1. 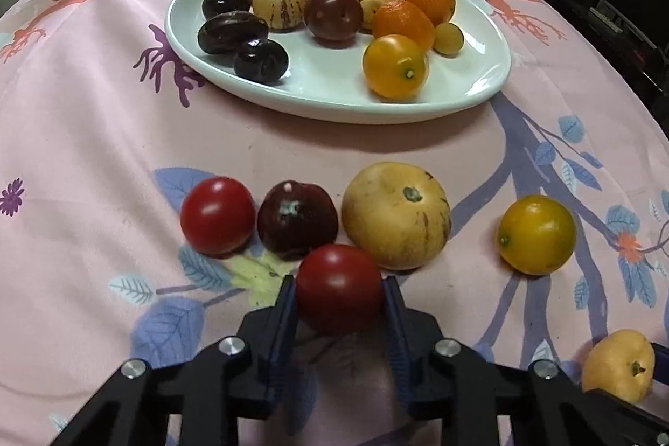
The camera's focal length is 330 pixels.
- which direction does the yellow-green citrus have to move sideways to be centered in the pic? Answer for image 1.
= left
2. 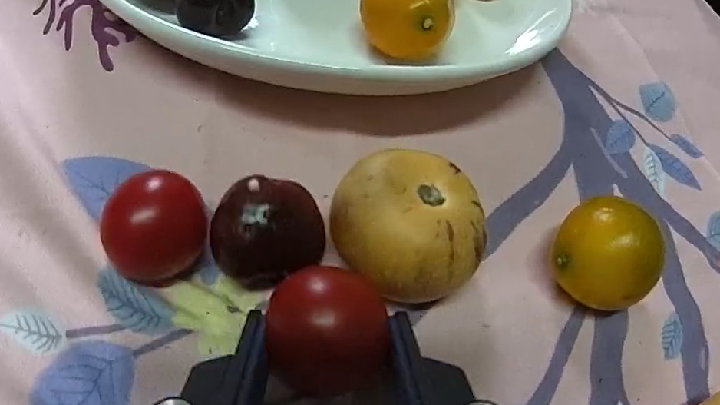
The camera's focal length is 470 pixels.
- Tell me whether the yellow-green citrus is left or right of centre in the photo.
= right
